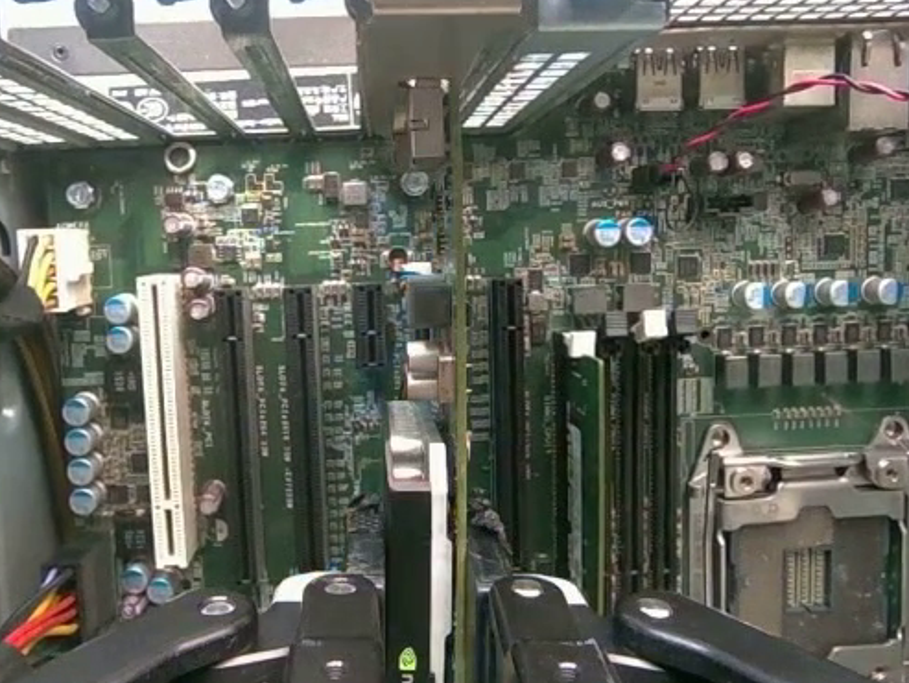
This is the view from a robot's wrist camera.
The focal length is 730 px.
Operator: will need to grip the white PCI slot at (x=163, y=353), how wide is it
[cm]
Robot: 1.3 cm
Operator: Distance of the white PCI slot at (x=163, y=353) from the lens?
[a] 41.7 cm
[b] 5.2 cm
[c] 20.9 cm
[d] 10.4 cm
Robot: [c]
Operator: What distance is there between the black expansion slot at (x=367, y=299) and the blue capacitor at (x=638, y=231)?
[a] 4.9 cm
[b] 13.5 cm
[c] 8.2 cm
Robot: [c]
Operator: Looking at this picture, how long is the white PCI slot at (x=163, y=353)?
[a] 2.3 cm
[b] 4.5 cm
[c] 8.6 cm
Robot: [c]
